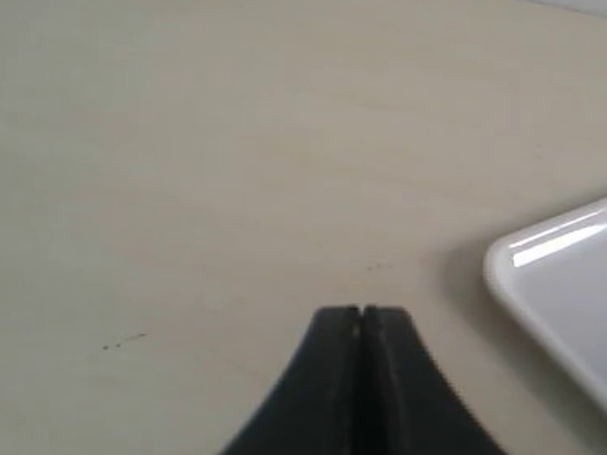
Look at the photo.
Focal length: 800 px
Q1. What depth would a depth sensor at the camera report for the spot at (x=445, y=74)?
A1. Around 537mm.

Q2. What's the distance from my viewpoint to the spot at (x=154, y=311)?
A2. 347mm.

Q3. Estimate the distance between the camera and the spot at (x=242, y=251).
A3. Its depth is about 381mm.

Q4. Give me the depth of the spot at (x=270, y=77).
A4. Looks like 504mm.

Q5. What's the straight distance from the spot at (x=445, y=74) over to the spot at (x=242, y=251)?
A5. Close to 231mm.

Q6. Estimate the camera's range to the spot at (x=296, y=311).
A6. Close to 355mm.

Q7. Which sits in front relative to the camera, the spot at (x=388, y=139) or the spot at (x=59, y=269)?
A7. That's the spot at (x=59, y=269).

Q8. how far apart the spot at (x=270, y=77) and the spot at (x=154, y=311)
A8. Best guess: 207mm.

